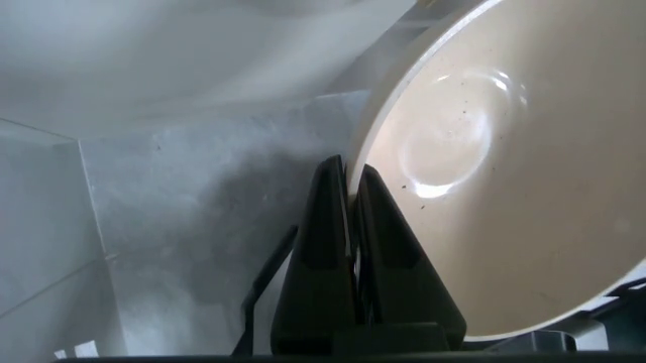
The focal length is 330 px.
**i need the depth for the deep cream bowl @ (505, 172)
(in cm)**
That's 17.1 cm.

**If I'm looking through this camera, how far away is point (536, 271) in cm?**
Around 15.7 cm.

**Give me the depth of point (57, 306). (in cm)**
46.2 cm.

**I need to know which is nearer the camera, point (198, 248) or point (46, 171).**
I'd say point (46, 171).

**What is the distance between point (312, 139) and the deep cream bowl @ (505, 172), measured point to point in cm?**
Roughly 60.0 cm in a straight line.

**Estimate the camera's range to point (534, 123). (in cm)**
Maybe 16.2 cm.

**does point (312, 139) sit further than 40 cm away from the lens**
Yes

